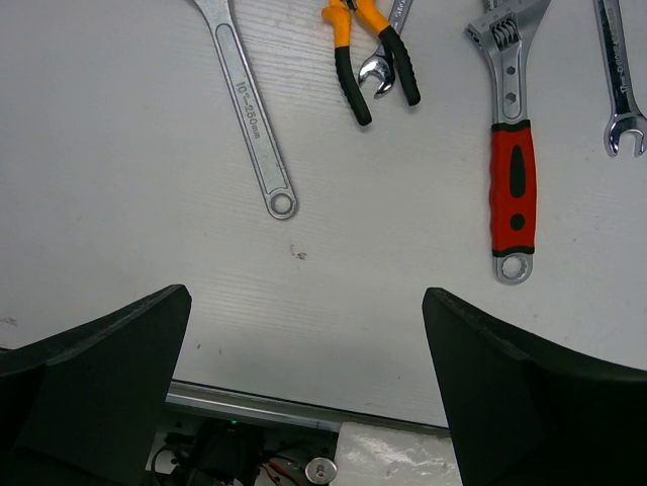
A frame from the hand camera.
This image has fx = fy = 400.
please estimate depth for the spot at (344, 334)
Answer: approximately 353 mm
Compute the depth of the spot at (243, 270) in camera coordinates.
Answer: approximately 344 mm
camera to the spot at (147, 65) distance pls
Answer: approximately 315 mm
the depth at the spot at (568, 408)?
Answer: approximately 62 mm
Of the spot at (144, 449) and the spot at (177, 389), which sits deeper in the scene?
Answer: the spot at (177, 389)
